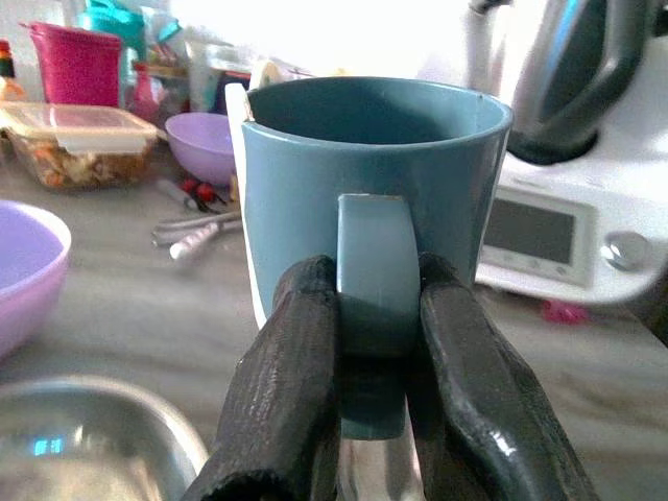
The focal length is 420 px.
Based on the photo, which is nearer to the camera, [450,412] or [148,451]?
[450,412]

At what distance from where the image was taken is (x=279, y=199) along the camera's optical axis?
3.90 inches

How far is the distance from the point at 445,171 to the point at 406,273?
0.028 m

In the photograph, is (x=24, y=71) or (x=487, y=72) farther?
(x=24, y=71)

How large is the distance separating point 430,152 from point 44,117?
485mm

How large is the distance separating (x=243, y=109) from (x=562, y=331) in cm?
35.2

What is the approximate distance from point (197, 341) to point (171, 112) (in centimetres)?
46.7

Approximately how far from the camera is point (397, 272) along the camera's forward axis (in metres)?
0.074

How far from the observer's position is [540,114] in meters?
0.399

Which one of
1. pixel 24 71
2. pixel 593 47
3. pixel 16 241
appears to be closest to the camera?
pixel 16 241

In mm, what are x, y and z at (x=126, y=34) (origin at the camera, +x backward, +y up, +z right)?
(-599, 296, -292)

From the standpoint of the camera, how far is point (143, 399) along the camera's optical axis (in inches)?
7.32

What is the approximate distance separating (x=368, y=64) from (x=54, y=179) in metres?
0.432

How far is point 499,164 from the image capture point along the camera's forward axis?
0.107 meters

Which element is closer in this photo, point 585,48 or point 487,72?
point 585,48

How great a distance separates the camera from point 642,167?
400 millimetres

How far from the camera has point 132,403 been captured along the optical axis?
18.5 centimetres

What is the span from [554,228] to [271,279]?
34.9cm

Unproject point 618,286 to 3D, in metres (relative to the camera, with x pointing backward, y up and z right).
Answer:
(-0.369, -0.037, 0.249)

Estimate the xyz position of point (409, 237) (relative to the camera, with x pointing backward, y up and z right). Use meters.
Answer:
(-0.080, 0.001, 0.014)

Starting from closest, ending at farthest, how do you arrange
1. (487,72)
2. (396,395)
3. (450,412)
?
(450,412), (396,395), (487,72)

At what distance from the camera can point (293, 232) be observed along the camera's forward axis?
0.333 ft

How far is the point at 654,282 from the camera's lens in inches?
14.55
